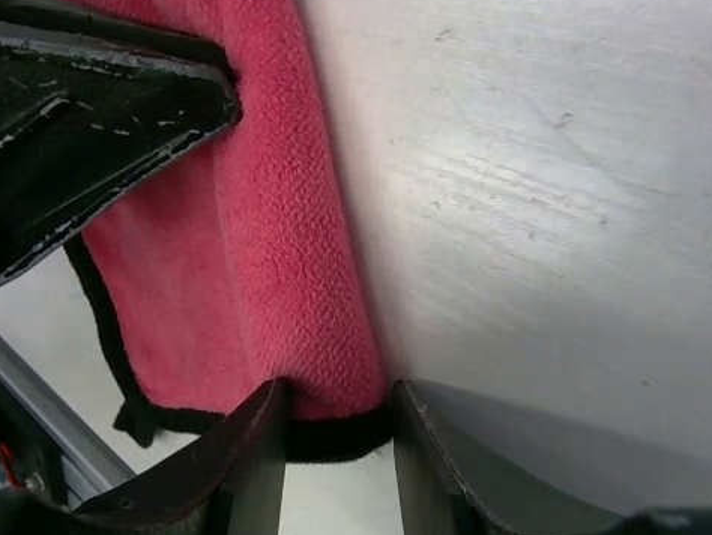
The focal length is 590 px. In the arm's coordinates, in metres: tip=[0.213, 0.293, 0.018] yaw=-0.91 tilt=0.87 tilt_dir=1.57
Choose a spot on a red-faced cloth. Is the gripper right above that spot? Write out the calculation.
Red-faced cloth: pixel (218, 272)
Spot straight below the gripper: (340, 394)
Gap right in the picture: about -0.044 m
Gap up in the picture: about 0.023 m
Picture right, in the arm's axes = (cos(yaw), sin(yaw)) = (cos(-0.91), sin(-0.91)) = (0.614, -0.790)
Picture up, in the arm's axes = (-sin(yaw), cos(yaw)) = (0.790, 0.614)
Move = gap right * picture right + gap up * picture up = -0.044 * (0.614, -0.790) + 0.023 * (0.790, 0.614) = (-0.009, 0.049) m
New position = tip + move = (0.213, 0.293) + (-0.009, 0.049) = (0.204, 0.342) m
Distance to move = sqrt((-0.009)^2 + 0.049^2) = 0.050 m
Lined up (within 0.02 m)? 0.050 >= 0.02, so no
